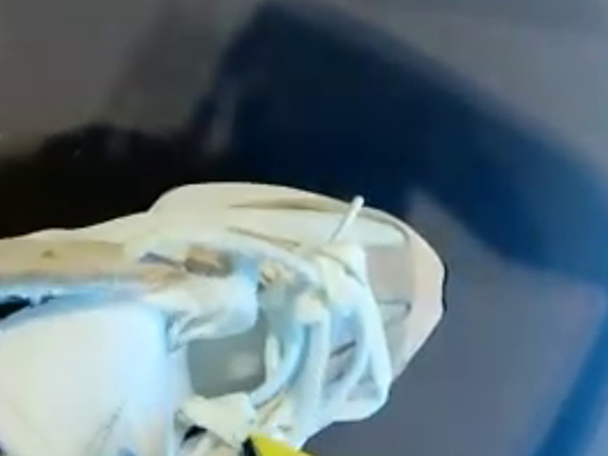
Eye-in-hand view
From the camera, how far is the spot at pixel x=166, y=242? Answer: 12 centimeters
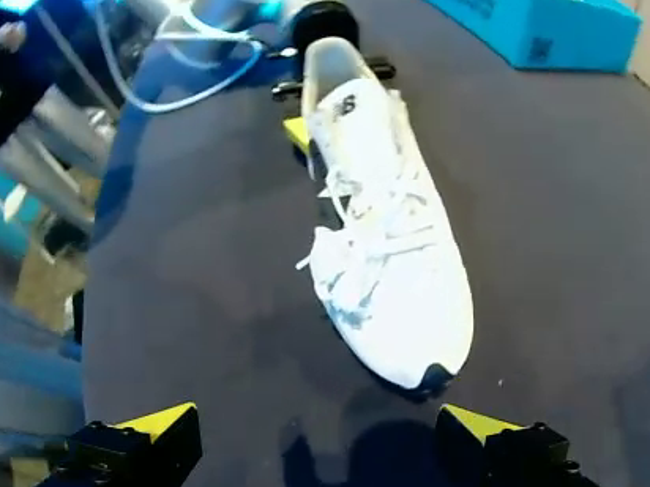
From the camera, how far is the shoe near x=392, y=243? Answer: 20 centimeters
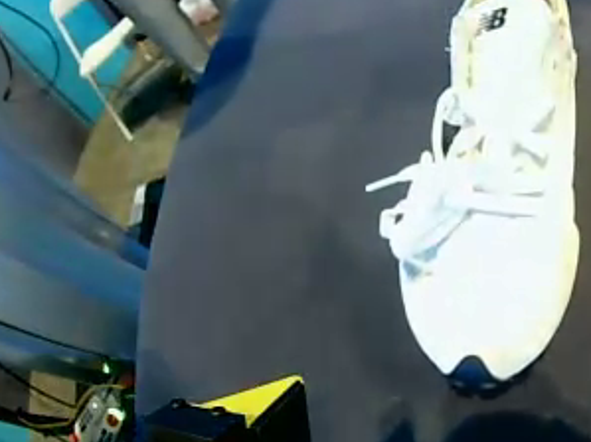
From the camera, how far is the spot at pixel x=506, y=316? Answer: 17 centimeters
